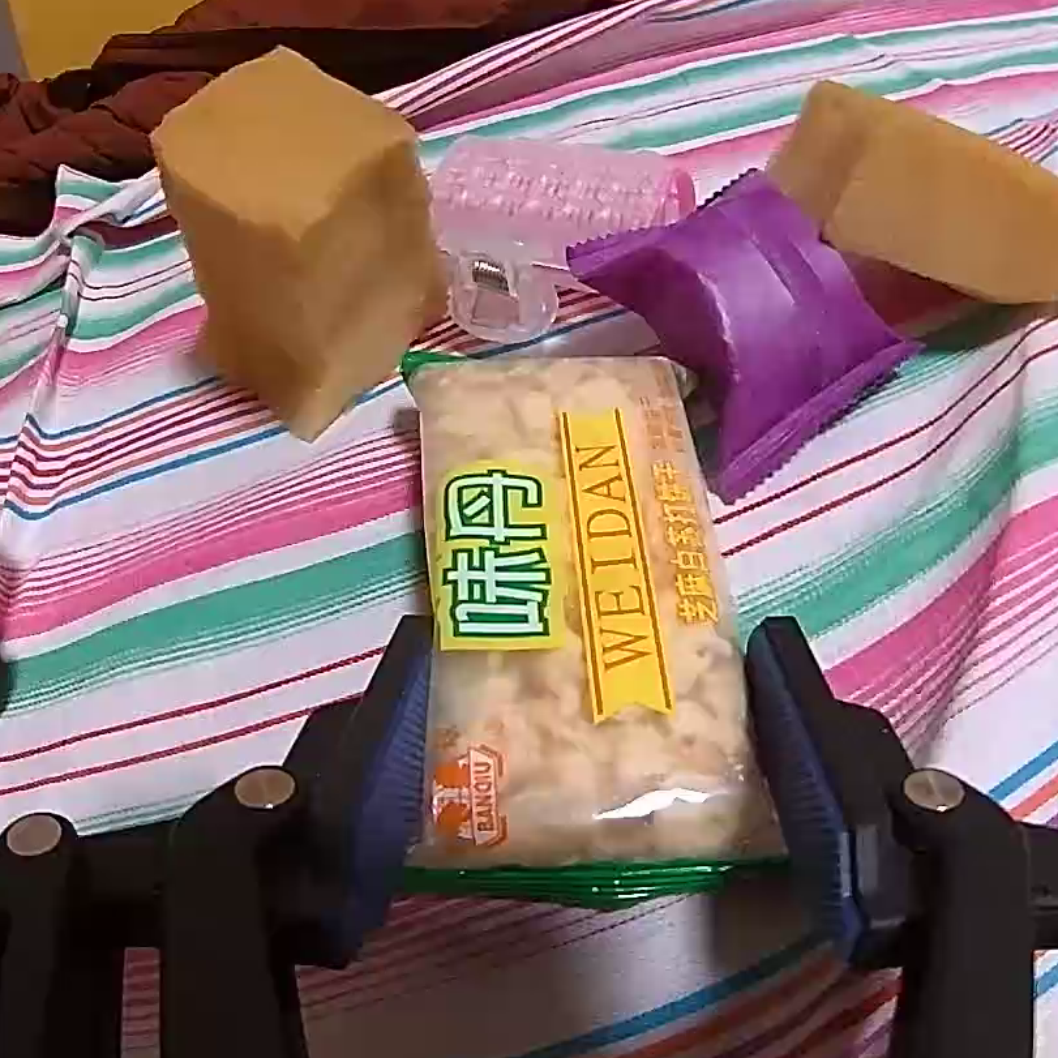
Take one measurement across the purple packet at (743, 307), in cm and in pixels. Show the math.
Physical span ≈ 5.3 cm
Endpoints: (683, 218), (822, 426)
Span in the image = sqrt((822 - 683)^2 + (426 - 218)^2) = 250 px
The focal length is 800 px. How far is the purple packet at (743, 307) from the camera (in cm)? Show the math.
Depth = focal length * physical span / span in the image = 800 * 5.3 / 250 = 17.0 cm
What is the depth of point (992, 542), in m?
0.136
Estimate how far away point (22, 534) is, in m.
0.164
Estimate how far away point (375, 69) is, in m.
0.395
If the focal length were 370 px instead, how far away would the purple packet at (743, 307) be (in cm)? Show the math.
Depth = focal length * physical span / span in the image = 370 * 5.3 / 250 = 7.8 cm
